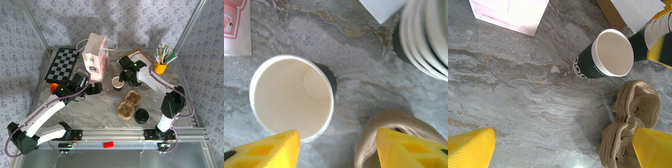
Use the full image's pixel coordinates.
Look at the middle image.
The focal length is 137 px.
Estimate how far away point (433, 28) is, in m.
0.070
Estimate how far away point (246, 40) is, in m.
0.234
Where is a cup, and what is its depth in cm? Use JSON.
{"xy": [290, 98], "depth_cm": 19.0}
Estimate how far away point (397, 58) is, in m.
0.213
